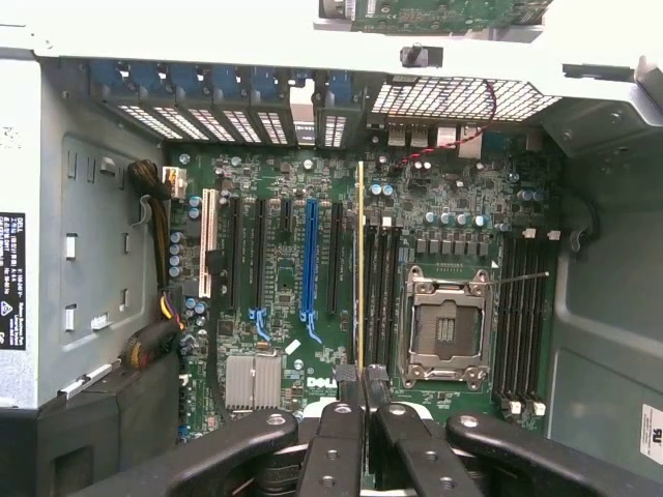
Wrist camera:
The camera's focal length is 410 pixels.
<question>What's the camera depth reading for point (136,368)? Tell me briefly.</question>
<answer>Roughly 26.5cm.</answer>
<question>How much distance lies between the silver processor socket at pixel (449,322) and the green motherboard at pixel (456,198), point to point? Answer in a sentence.</question>
<answer>It comes to 10.3cm.</answer>
<question>What's the distance from my viewpoint to point (173,372)? Answer in a sentence.</question>
<answer>It's 30.3cm away.</answer>
<question>Is point (384,413) farther from the camera than the green motherboard at pixel (456,198)?</question>
<answer>No</answer>
<question>how far away is the silver processor socket at pixel (449,322) from the camera in this shot
Tell me briefly.</question>
<answer>Looks like 33.9cm.</answer>
<question>Camera distance of point (608,213)? Answer in a sentence.</question>
<answer>The camera is 28.9cm from point (608,213).</answer>
